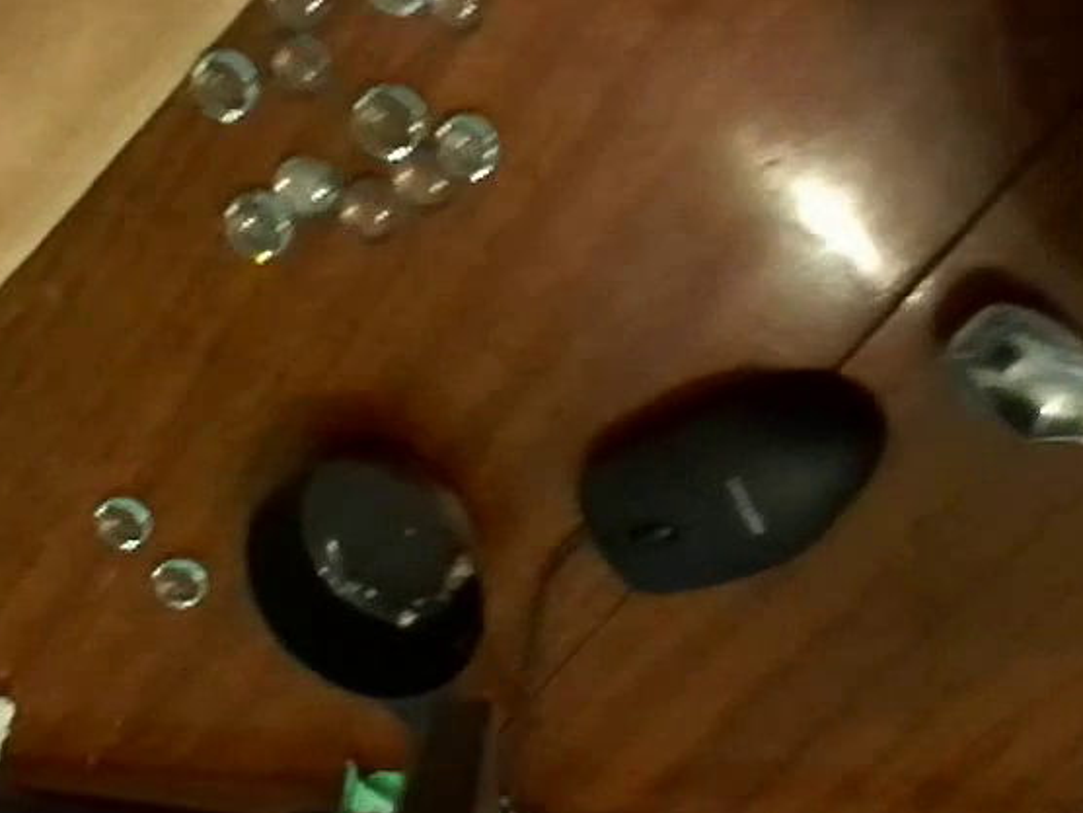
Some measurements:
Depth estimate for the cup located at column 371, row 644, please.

52.0 centimeters

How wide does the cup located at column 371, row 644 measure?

7.7 centimeters

